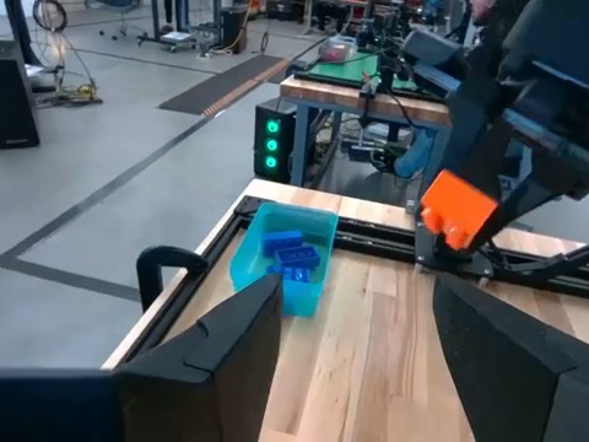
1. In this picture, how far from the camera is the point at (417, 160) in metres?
2.22m or so.
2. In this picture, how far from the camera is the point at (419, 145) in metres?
2.21m or so.
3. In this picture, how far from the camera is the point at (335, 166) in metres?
2.58m or so.
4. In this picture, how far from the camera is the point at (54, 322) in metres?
1.64m or so.
